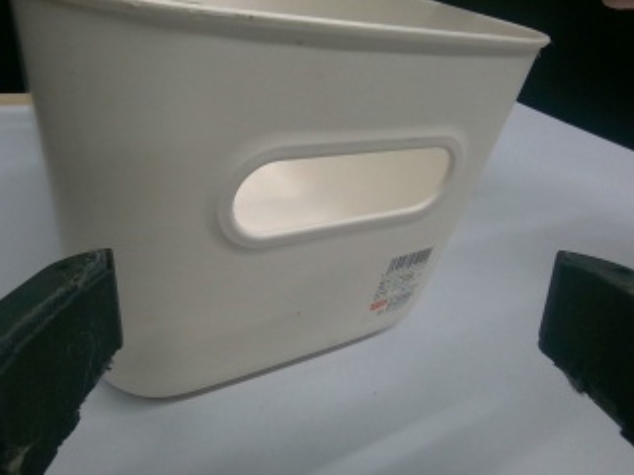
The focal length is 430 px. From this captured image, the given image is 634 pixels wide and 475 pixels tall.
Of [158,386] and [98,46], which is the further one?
[158,386]

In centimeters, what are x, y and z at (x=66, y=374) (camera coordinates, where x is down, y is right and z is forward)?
(2.2, -4.1, 6.8)

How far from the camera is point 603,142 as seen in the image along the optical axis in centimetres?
61.5

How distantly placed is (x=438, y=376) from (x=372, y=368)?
1.34 inches

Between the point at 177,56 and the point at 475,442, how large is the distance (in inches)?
7.59

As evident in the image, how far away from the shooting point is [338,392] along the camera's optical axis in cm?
20.1

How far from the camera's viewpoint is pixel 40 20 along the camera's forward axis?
0.10m

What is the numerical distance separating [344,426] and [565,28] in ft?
3.23

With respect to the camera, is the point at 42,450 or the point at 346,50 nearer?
the point at 42,450

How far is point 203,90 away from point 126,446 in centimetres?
13.7

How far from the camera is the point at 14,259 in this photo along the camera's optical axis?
229mm

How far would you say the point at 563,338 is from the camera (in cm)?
7.5

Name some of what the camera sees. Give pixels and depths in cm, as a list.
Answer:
- small barcode sticker (402,277): 20.8 cm

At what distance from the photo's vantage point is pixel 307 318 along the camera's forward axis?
0.19 m

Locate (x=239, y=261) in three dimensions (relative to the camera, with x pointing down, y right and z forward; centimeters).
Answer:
(0.8, -2.7, 14.8)

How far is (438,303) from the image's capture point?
0.883ft

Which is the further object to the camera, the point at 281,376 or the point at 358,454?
the point at 281,376

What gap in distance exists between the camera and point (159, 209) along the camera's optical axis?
4.82 inches
